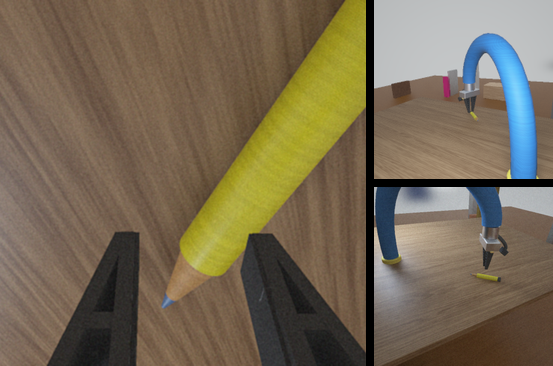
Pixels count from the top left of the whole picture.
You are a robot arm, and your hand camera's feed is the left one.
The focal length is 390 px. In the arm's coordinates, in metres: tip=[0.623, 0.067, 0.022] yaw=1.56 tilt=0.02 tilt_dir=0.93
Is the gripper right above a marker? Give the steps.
Marker: at (291, 138)
Where the gripper would land: (178, 150)
Offset right in the picture ≈ 0.026 m
Offset up in the picture ≈ 0.014 m
Picture right, in the arm's axes = (cos(yaw), sin(yaw)) = (cos(1.56), sin(1.56)) = (0.011, 1.000)
Picture up, in the arm's axes = (-sin(yaw), cos(yaw)) = (-1.000, 0.011)
Move = offset right × picture right + offset up × picture up = 0.026 × (0.011, 1.000) + 0.014 × (-1.000, 0.011) = (-0.014, 0.026) m
Goal = tip + move = (0.623, 0.067) + (-0.014, 0.026) = (0.609, 0.093) m
Distance to move = √((-0.014)² + 0.026²) = 0.030 m
Lined up (within 0.02 m)? 0.030 ≥ 0.02, so no
